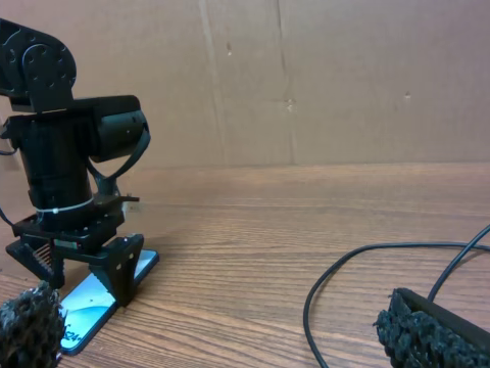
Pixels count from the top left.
The fingertips would draw even with the phone after a forward move of 19 centimeters.
In this image, the phone sits on the gripper's left.
